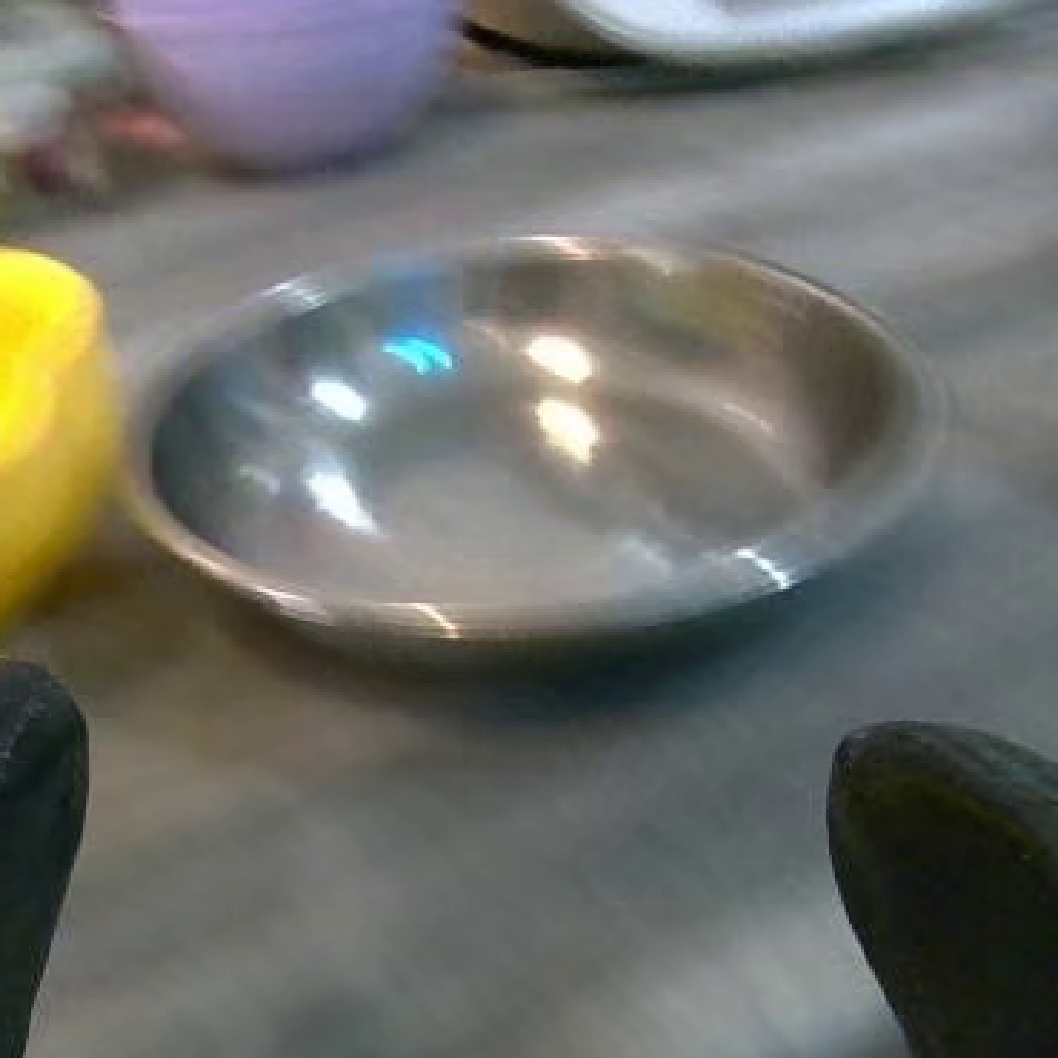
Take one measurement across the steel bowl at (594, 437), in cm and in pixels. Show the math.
Actual size: about 14.9 cm
Edges: (130, 500), (929, 393)
Apparent size = sqrt((929 - 130)^2 + (500 - 393)^2) = 806 px
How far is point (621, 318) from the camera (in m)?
0.276
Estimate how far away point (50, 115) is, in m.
0.433
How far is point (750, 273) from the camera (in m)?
0.258
